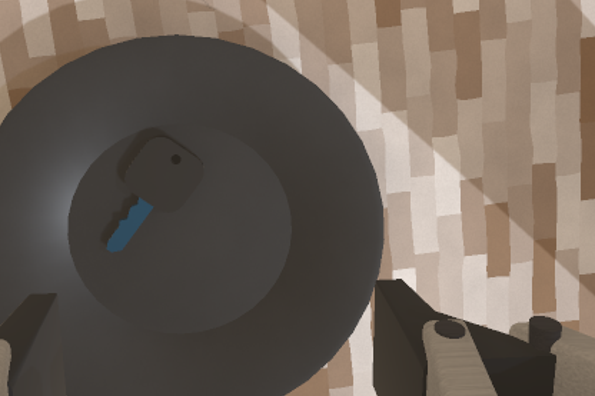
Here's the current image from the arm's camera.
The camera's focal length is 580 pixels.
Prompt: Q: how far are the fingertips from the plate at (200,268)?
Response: 12.7 cm

